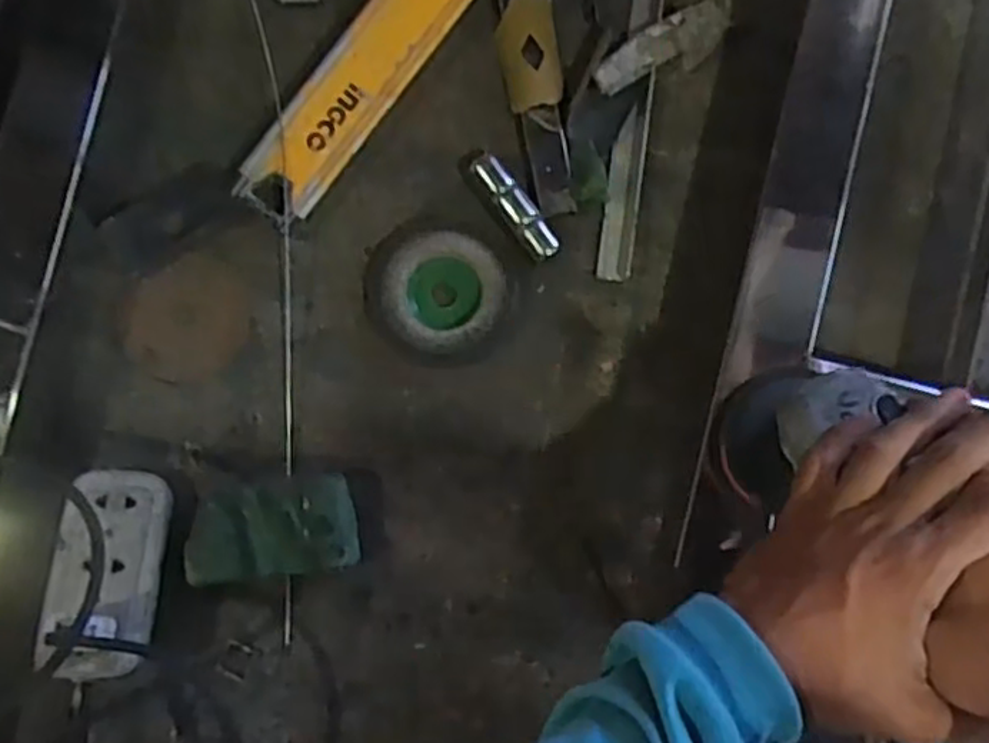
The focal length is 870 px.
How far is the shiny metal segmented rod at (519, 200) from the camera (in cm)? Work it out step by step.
Endpoints: (477, 157), (553, 256)
True size ~ 8.2 cm
Size in the image = sqrt((553 - 477)**2 + (256 - 157)**2) = 125 px
Distance from the camera = focal length * true size / size in the image = 870 * 8.2 / 125 = 57.1 cm
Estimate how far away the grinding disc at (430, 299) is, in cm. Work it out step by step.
Endpoints: (363, 289), (516, 289)
True size ~ 9.8 cm
Size in the image = 516 - 363 = 153 px
Distance from the camera = focal length * true size / size in the image = 870 * 9.8 / 153 = 55.7 cm
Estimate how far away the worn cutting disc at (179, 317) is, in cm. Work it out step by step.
Endpoints: (187, 253), (186, 382)
True size ~ 8.4 cm
Size in the image = sqrt((187 - 186)**2 + (382 - 253)**2) = 129 px
Distance from the camera = focal length * true size / size in the image = 870 * 8.4 / 129 = 56.7 cm
